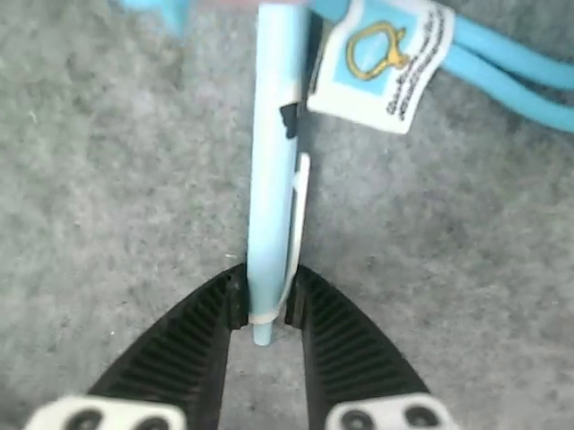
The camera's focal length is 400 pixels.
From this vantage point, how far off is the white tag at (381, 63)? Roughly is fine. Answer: 94 millimeters
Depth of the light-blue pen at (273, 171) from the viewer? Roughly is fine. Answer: 96 millimeters
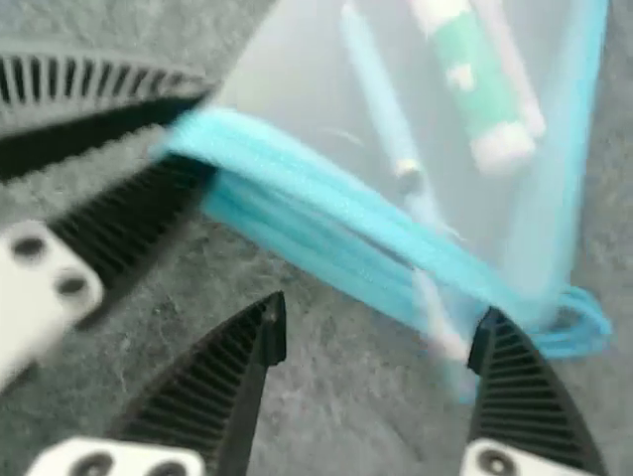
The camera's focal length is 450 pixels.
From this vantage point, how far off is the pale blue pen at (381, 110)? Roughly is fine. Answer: 210 millimeters
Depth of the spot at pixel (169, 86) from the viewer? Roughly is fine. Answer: 130 millimeters
